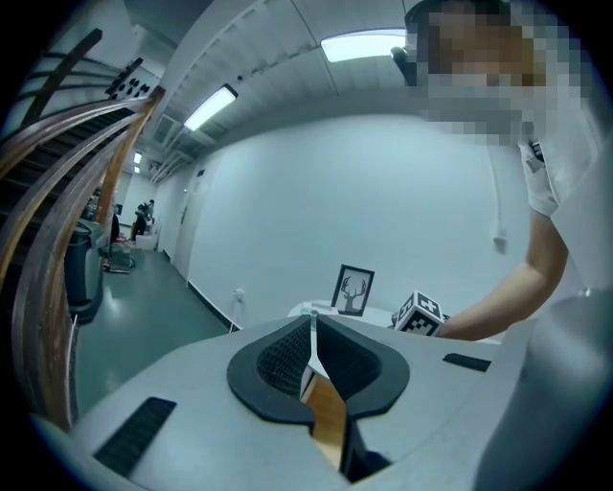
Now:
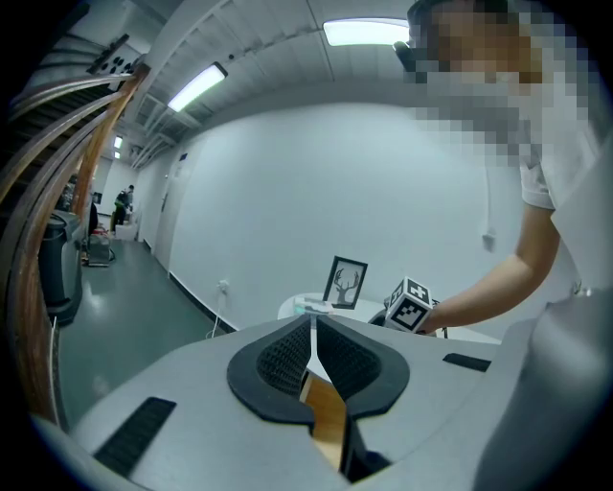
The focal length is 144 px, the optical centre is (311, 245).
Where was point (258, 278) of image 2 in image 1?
[271, 287]
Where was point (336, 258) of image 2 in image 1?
[343, 266]
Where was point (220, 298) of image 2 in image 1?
[236, 306]
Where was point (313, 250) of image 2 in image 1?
[323, 260]
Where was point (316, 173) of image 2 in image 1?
[324, 185]
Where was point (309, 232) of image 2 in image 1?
[319, 242]
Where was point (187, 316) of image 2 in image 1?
[203, 322]
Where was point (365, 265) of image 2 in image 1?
[372, 272]
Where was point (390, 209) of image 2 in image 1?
[397, 217]
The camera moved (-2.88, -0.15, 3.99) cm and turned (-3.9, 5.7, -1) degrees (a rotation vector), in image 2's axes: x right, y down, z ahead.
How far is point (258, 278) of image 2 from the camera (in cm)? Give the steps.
Same point in image 1: (271, 287)
Lens distortion: small
With the camera's turn undone = (271, 287) rotated by (3.9, -5.7, 1) degrees = (255, 277)
Shift in x = 255 - 258 = -3 px, too small to triangulate
Depth ≈ 99.7 cm
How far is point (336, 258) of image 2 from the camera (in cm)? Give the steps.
Same point in image 1: (343, 266)
Lens distortion: small
With the camera's turn undone = (343, 266) rotated by (3.9, -5.7, 1) degrees = (328, 256)
Shift in x = 328 - 336 = -8 px, too small to triangulate
Depth ≈ 52.3 cm
